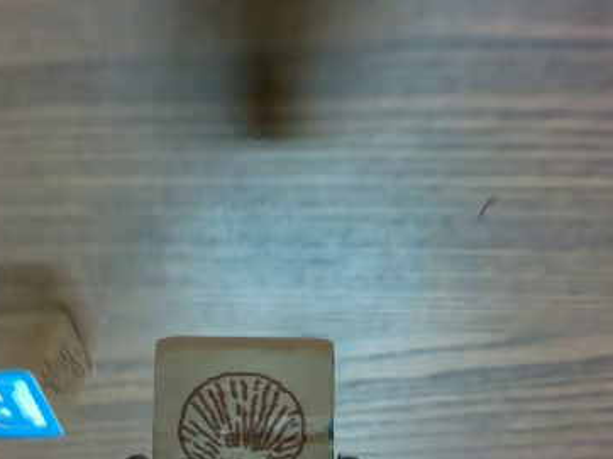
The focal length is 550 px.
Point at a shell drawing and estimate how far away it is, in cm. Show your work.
Pixel: (241, 419)
Opposite edges: (178, 433), (305, 433)
Size in pixels = 305 − 178 = 127 px
Real size ≈ 2.1 cm
Distance = focal length × real size ÷ size in pixels = 550 × 2.1 ÷ 127 = 9.1 cm
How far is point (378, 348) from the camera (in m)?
0.187
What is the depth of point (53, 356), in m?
0.176
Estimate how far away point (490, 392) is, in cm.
19.4
